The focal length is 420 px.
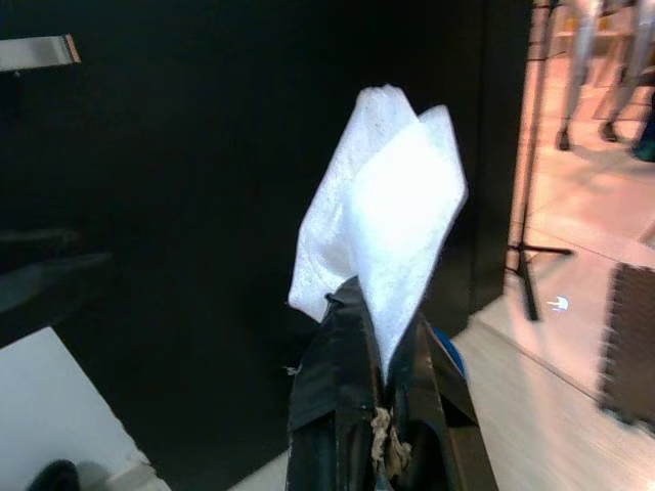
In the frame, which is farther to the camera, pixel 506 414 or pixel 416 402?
pixel 506 414

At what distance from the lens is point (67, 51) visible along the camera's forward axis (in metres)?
0.40

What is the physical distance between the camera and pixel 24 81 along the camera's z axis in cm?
38.9

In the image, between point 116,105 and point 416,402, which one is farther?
point 116,105

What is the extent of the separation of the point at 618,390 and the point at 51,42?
44.97 inches

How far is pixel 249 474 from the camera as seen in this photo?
0.83 metres

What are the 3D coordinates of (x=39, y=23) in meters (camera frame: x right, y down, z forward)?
(-0.263, -0.197, 0.378)

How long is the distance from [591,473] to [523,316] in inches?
16.07

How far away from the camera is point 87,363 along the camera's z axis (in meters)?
0.54

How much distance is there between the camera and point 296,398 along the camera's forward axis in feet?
0.23

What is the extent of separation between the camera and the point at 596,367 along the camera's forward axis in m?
0.95

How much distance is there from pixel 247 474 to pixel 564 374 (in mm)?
733

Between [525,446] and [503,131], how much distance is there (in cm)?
64.3

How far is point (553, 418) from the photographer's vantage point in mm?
870

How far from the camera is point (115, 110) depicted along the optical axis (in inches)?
17.63

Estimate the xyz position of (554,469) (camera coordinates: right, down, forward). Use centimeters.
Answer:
(43.6, 44.2, 79.6)

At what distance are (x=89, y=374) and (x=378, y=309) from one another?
606mm

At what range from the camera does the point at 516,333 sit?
107.0 cm

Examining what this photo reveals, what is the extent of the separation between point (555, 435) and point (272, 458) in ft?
1.90

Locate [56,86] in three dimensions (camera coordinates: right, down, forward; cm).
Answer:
(-26.5, -15.0, 40.5)

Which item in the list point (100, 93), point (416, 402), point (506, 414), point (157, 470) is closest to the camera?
point (416, 402)

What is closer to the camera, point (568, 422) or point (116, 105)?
point (116, 105)

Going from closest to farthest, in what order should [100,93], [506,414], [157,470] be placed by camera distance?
[100,93], [157,470], [506,414]
